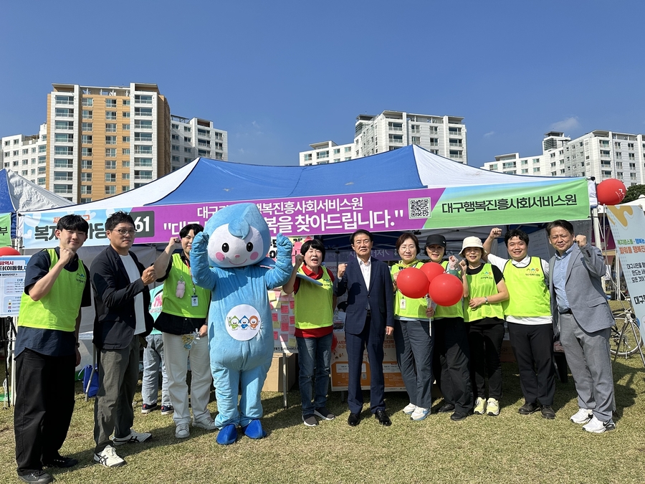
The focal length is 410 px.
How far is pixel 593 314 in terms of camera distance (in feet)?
10.7

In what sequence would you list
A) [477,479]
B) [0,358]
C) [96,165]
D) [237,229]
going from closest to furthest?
[477,479] → [237,229] → [0,358] → [96,165]

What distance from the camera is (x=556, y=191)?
165 inches

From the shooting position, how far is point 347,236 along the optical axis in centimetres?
817

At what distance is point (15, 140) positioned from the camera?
221 feet

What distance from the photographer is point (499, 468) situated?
104 inches

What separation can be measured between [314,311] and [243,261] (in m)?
0.82

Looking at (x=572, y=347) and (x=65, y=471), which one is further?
(x=572, y=347)

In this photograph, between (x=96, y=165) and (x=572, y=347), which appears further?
(x=96, y=165)

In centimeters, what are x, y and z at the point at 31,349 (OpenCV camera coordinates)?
(-180, 66, 251)

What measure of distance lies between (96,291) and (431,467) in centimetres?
255

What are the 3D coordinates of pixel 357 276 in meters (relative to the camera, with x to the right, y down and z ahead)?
(0.31, 0.30, 3.59)

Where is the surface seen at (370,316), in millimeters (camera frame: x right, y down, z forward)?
(419, 645, 3521)

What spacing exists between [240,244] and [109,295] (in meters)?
0.94

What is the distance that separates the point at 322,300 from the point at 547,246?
12.6 feet

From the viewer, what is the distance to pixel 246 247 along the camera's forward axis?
123 inches

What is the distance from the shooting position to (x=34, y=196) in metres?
6.90

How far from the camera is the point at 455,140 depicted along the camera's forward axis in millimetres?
68938

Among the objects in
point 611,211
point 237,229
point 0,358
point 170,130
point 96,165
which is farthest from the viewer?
point 170,130

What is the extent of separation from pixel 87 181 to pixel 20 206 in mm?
51680

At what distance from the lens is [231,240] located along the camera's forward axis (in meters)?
3.07

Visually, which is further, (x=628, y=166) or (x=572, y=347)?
(x=628, y=166)

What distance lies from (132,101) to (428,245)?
5762cm
